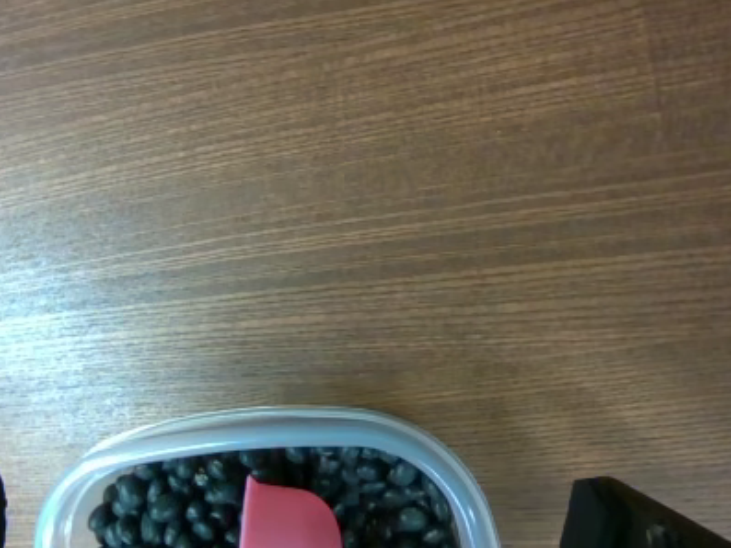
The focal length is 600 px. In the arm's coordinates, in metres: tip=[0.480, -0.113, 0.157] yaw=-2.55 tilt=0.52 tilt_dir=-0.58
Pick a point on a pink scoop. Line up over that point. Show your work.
Pink scoop: at (286, 545)
Spot straight below the gripper: (361, 409)
Gap right in the picture ≈ -0.023 m
Gap up in the picture ≈ -0.043 m
Picture right, in the arm's axes = (cos(yaw), sin(yaw)) = (cos(-2.55), sin(-2.55)) = (-0.830, -0.558)
Picture up, in the arm's axes = (-sin(yaw), cos(yaw)) = (0.558, -0.830)
Move = gap right × picture right + gap up × picture up = -0.023 × (-0.830, -0.558) + (-0.043) × (0.558, -0.830) = (-0.005, 0.049) m
New position = tip + move = (0.480, -0.113) + (-0.005, 0.049) = (0.475, -0.064) m
Distance to move = √((-0.005)² + 0.049²) = 0.049 m
Already lined up (within 0.02 m)? 0.049 ≥ 0.02, so no
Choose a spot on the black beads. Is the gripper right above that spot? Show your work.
Black beads: at (153, 517)
Spot straight below the gripper: (361, 409)
Gap right in the picture ≈ -0.075 m
Gap up in the picture ≈ -0.044 m
Picture right, in the arm's axes = (cos(yaw), sin(yaw)) = (cos(-2.55), sin(-2.55)) = (-0.830, -0.558)
Picture up, in the arm's axes = (-sin(yaw), cos(yaw)) = (0.558, -0.830)
Move = gap right × picture right + gap up × picture up = -0.075 × (-0.830, -0.558) + (-0.044) × (0.558, -0.830) = (0.038, 0.078) m
New position = tip + move = (0.480, -0.113) + (0.038, 0.078) = (0.518, -0.035) m
Distance to move = √(0.038² + 0.078²) = 0.087 m
Lined up (within 0.02 m)? 0.087 ≥ 0.02, so no
